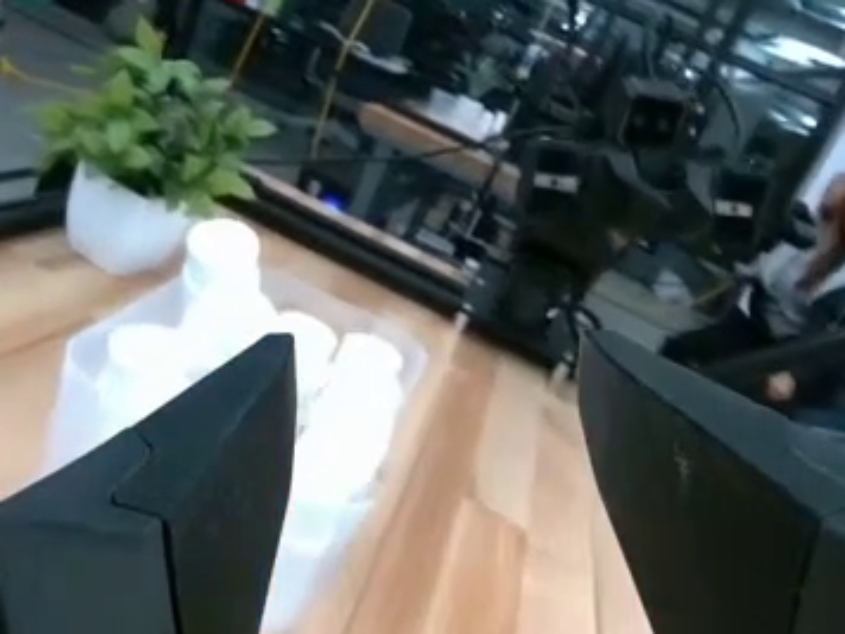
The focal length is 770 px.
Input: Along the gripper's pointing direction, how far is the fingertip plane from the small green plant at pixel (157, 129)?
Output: roughly 397 millimetres
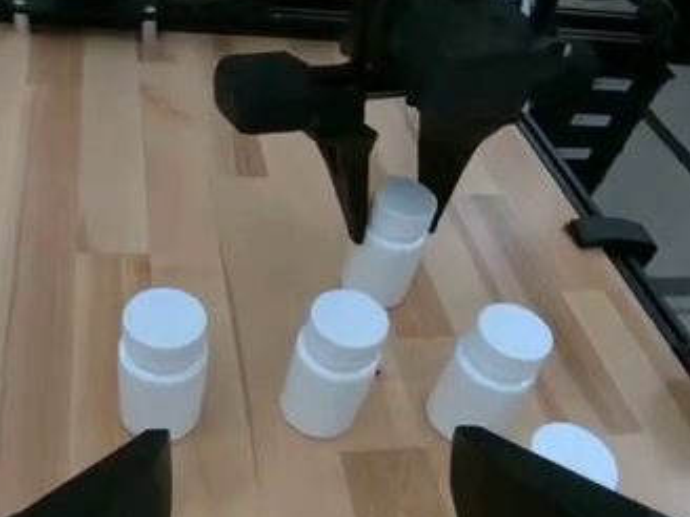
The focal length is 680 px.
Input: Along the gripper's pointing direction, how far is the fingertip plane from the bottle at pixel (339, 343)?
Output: roughly 181 millimetres
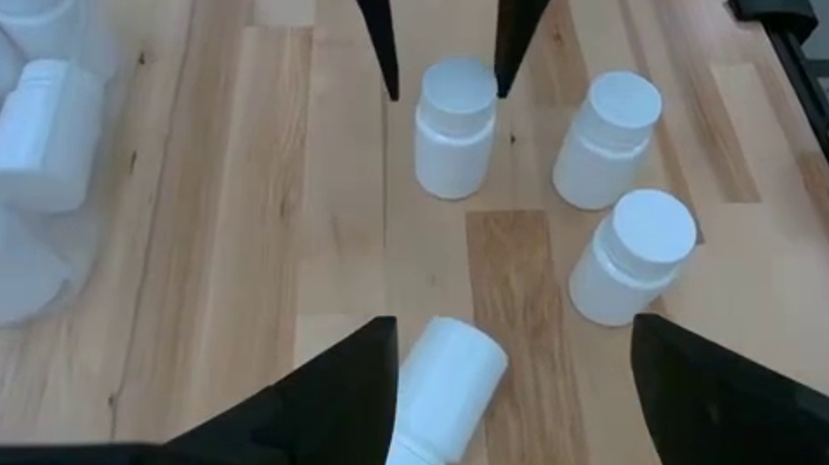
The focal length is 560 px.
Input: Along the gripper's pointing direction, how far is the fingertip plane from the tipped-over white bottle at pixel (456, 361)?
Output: roughly 103 millimetres
